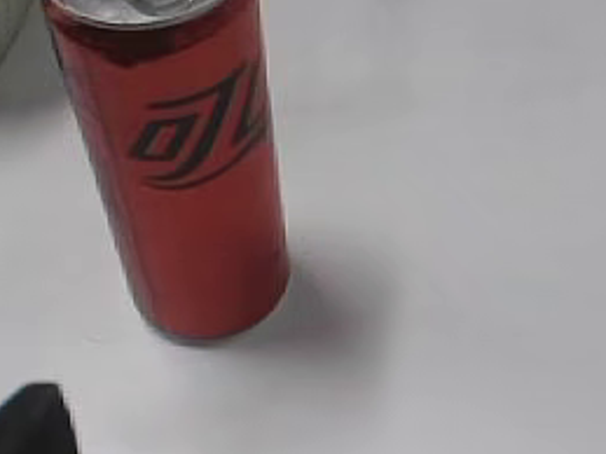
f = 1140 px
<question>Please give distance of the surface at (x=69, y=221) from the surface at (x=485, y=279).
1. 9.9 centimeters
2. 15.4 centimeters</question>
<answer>2</answer>
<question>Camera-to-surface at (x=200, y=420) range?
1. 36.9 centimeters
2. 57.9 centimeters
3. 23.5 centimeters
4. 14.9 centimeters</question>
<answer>1</answer>
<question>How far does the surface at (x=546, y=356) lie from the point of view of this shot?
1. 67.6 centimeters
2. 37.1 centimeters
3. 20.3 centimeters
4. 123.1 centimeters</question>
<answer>2</answer>
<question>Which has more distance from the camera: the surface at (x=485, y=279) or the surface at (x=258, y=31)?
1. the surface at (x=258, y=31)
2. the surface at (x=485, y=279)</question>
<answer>2</answer>
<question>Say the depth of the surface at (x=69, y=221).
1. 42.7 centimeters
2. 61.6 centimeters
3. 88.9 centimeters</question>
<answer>1</answer>
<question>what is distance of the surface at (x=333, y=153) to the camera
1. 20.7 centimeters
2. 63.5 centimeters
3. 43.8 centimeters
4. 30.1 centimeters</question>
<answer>3</answer>
